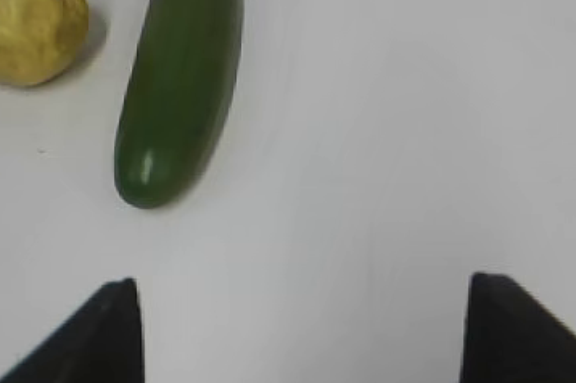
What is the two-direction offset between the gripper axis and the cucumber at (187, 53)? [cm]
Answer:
left: 5.2 cm / down: 3.6 cm
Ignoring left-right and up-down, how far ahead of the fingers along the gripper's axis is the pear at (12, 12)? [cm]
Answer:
roughly 28.3 cm
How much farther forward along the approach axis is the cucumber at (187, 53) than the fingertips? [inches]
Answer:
roughly 11.0 in
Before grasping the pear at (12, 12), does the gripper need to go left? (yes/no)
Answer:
yes
